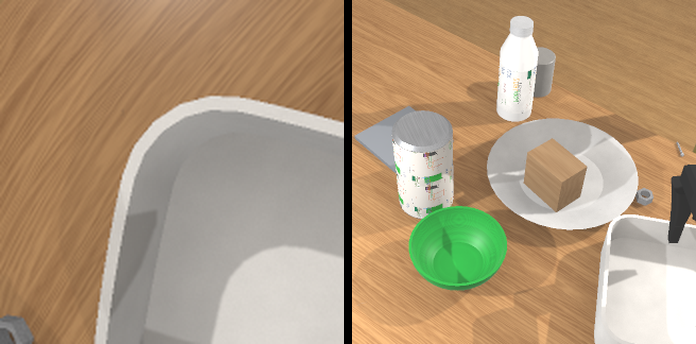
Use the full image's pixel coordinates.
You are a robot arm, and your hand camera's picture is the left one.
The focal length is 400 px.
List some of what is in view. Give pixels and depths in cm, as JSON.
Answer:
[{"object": "tray", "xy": [331, 335], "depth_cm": 13.6}, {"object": "nut", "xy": [4, 336], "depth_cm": 18.4}]

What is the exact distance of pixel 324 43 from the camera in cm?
14.9

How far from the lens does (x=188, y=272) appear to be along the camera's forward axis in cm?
15.6

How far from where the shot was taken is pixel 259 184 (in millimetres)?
150

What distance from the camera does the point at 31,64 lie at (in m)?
0.19

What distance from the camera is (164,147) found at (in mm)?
131

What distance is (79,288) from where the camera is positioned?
0.17 metres
